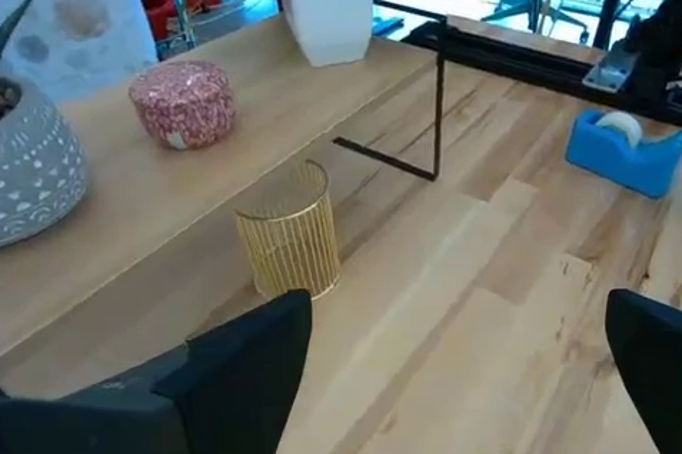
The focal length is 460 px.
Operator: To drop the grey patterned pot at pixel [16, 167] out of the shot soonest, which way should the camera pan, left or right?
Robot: Right.
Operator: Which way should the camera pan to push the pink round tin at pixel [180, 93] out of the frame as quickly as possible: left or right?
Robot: Right.
